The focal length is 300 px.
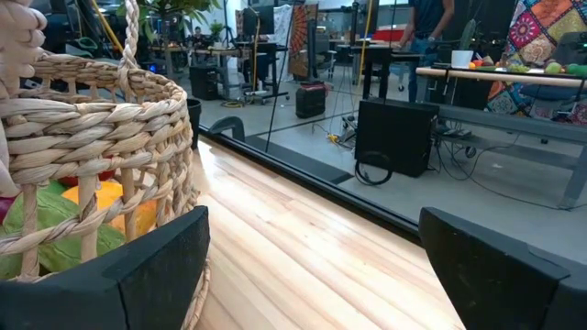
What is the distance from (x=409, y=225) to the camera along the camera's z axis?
0.383 metres

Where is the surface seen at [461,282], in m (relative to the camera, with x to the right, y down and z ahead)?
(0.049, 0.033, 0.084)

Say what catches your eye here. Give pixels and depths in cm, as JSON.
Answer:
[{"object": "basket", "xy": [92, 146], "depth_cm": 13.7}]

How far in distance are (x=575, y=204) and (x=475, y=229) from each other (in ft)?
8.954

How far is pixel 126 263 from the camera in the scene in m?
0.063

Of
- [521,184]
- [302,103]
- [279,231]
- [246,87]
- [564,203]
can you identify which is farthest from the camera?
[246,87]

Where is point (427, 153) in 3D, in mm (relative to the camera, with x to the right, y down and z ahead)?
(1117, -110, 2399)

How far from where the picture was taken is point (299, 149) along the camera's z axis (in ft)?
10.260

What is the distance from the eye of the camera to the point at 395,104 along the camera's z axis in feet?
8.081

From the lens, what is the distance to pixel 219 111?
4559mm

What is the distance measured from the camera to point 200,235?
0.308 feet

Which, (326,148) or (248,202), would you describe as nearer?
(248,202)

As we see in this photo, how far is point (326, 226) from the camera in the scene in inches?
15.83

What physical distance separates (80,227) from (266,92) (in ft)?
17.918

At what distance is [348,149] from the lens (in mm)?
3139

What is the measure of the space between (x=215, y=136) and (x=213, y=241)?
1.293 ft

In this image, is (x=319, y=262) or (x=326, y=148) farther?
(x=326, y=148)

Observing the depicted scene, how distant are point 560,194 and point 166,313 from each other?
292.4 centimetres
